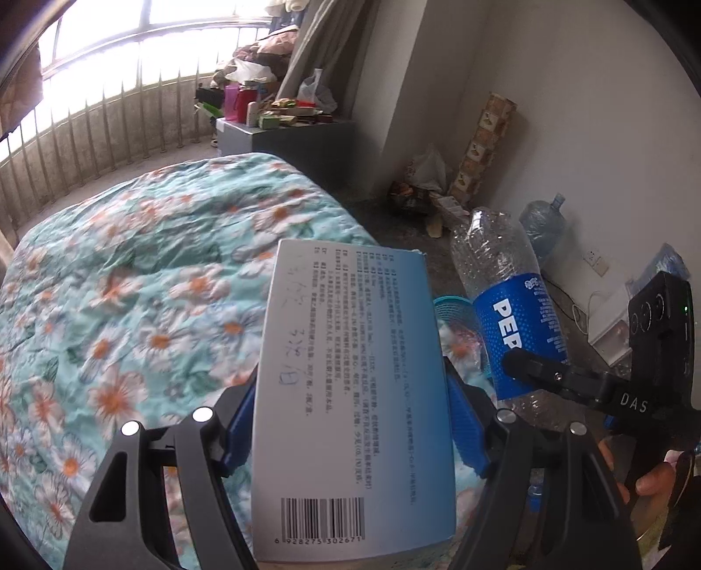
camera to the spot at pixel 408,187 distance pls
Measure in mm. Its depth is about 1303 mm.
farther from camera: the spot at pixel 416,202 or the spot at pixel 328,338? The spot at pixel 416,202, it's more distant.
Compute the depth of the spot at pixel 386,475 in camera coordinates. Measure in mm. The camera is 68 mm from the spot at pixel 386,475.
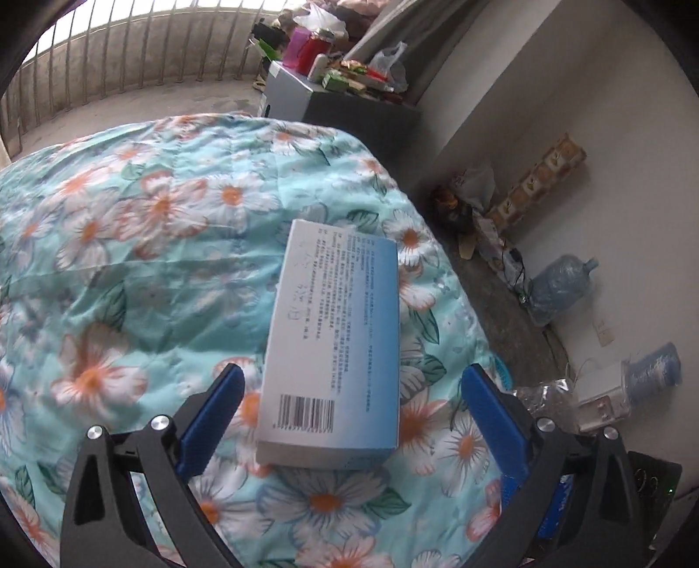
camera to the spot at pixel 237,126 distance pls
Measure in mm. Its depth is about 225 mm.
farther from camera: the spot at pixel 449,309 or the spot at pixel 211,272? The spot at pixel 449,309, it's more distant.
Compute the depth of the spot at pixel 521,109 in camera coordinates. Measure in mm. The camera is 902 mm from the spot at pixel 521,109.
